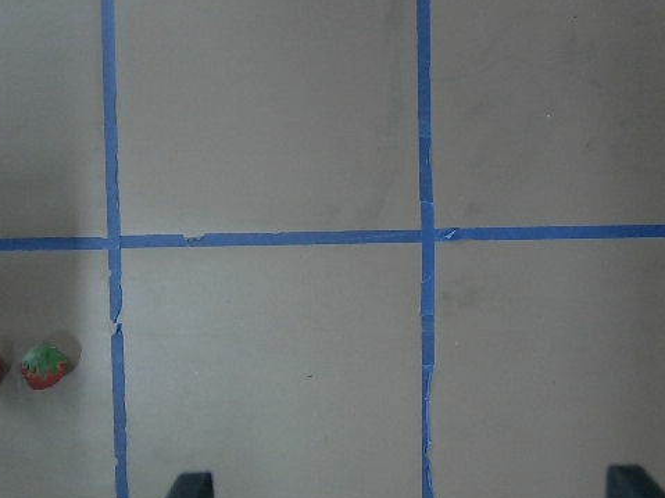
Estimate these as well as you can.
What's the range from the camera to pixel (381, 90)?
Answer: 19.5 inches
Estimate depth: pixel (324, 423).
Answer: 20.0 inches
Kindly provide the distance between pixel (108, 378) and pixel (572, 99).
Answer: 16.6 inches
